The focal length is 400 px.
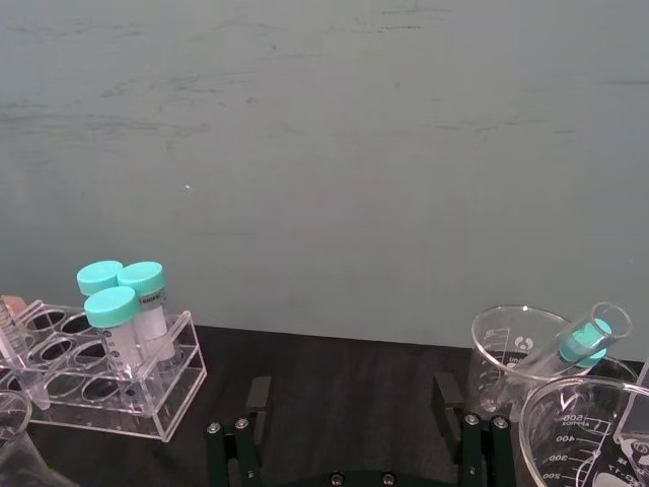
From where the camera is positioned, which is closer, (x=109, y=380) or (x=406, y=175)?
(x=109, y=380)

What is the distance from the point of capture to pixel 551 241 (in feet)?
2.07

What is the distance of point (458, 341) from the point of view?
0.75 m

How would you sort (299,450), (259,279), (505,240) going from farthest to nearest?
(259,279), (505,240), (299,450)

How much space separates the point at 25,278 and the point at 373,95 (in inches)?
33.14

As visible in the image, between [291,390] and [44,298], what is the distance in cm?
80.6

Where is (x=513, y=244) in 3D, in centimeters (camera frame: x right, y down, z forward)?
(30.6, 0.0, 64.1)

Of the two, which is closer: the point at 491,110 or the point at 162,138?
the point at 491,110

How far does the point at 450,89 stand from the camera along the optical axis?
0.55 meters

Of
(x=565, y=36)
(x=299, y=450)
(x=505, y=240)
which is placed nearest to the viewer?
(x=299, y=450)

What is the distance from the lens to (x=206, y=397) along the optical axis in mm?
360

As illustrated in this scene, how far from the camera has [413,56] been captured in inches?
21.09

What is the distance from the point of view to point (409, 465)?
306 millimetres

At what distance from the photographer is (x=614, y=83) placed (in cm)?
51.4

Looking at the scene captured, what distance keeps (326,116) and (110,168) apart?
1.306 feet

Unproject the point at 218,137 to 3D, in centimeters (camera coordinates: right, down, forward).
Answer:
(-16.8, -17.0, 63.6)

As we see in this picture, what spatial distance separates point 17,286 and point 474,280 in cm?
97.2

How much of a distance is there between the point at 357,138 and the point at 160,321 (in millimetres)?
401

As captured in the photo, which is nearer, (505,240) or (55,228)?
(505,240)

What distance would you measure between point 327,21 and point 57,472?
566mm

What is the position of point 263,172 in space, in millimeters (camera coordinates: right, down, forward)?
(-99, -117, 653)

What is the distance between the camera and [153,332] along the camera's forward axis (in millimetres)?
315

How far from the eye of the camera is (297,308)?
78.0 cm
